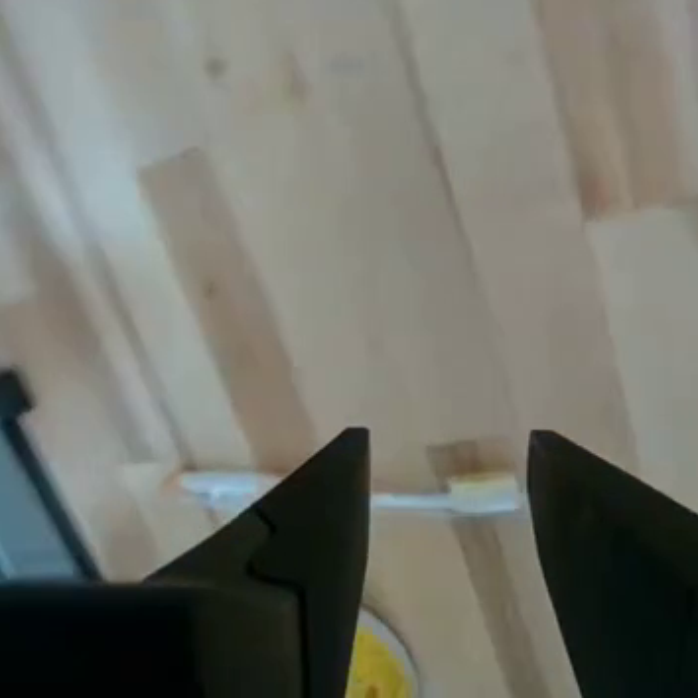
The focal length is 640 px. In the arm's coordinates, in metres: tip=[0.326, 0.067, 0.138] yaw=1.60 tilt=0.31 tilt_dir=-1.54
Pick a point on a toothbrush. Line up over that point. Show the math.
Toothbrush: at (482, 493)
Going straight down, the gripper lands at: (538, 262)
Offset right in the picture ≈ -0.015 m
Offset up in the picture ≈ -0.102 m
Picture right, in the arm's axes = (cos(yaw), sin(yaw)) = (cos(1.60), sin(1.60)) = (-0.029, 1.000)
Picture up, in the arm's axes = (-sin(yaw), cos(yaw)) = (-1.000, -0.029)
Move = offset right × picture right + offset up × picture up = -0.015 × (-0.029, 1.000) + (-0.102) × (-1.000, -0.029) = (0.102, -0.012) m
Goal = tip + move = (0.326, 0.067) + (0.102, -0.012) = (0.428, 0.055) m
Length of the move = √(0.102² + (-0.012)²) = 0.103 m
Lined up to begin with (within 0.02 m)? 0.103 ≥ 0.02, so no
